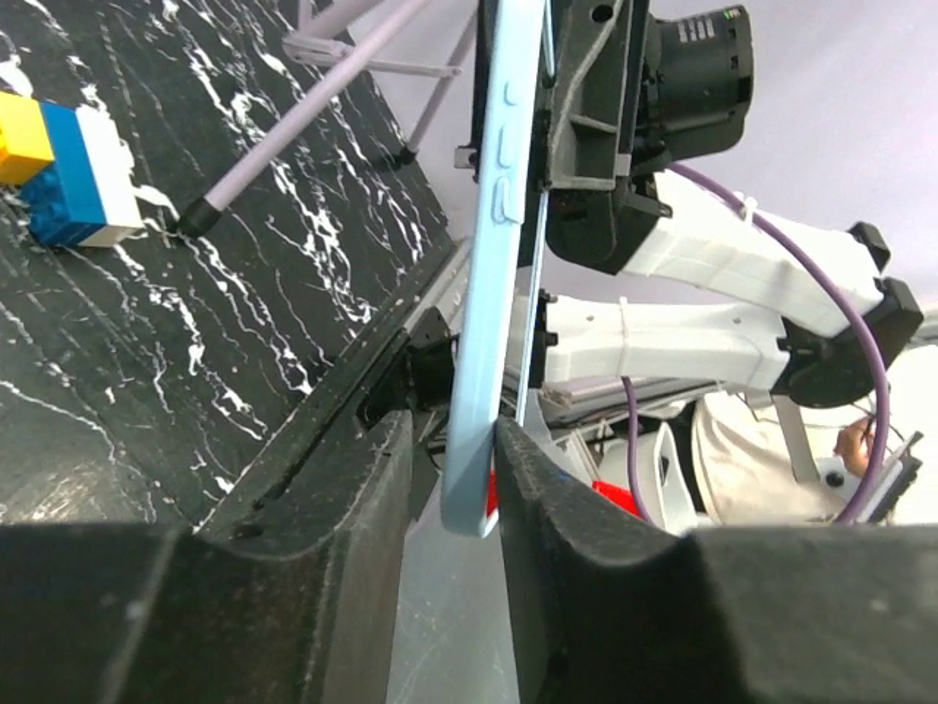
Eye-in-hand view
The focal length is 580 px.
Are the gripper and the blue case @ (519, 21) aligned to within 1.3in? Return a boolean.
false
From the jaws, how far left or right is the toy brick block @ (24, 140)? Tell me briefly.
8.2in left.
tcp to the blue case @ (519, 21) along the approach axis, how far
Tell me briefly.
3.0in from the fingertips.
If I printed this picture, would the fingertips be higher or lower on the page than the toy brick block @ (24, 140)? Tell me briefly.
The fingertips are lower in the picture.
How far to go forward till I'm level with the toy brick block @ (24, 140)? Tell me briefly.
About 6.8in, forward only.
